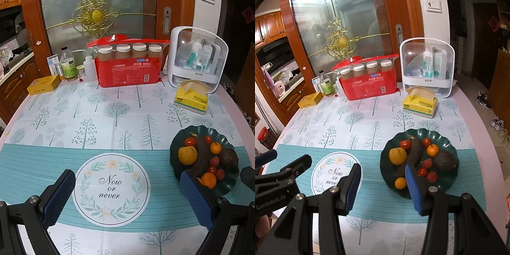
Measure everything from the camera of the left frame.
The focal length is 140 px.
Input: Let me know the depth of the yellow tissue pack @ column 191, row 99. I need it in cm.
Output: 46.3cm.
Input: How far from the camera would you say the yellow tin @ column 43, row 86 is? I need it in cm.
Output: 59.5cm.
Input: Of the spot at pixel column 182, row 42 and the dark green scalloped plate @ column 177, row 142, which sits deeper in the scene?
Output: The spot at pixel column 182, row 42.
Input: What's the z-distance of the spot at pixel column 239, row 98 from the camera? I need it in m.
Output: 1.603m.
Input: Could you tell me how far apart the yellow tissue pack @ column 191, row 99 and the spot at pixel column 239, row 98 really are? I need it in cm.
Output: 197.0cm.
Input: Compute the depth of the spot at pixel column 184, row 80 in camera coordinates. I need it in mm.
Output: 543mm.
